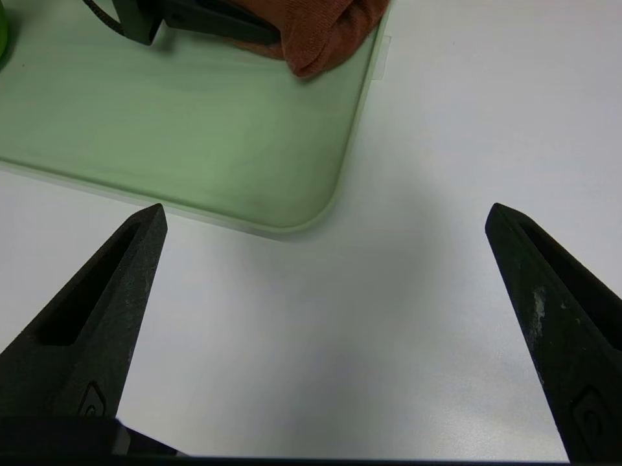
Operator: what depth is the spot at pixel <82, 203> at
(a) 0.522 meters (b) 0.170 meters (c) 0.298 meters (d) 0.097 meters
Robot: (c) 0.298 meters
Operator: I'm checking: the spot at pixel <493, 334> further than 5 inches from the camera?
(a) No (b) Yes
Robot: (b) Yes
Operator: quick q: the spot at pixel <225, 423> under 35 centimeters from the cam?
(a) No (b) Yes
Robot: (b) Yes
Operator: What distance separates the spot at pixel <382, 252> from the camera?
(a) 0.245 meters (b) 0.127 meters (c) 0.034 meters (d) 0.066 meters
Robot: (a) 0.245 meters
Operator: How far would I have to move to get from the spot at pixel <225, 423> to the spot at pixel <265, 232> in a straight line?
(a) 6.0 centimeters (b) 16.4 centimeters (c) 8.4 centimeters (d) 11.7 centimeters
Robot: (d) 11.7 centimeters
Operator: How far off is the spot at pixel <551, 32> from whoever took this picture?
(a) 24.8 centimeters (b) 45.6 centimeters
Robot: (a) 24.8 centimeters
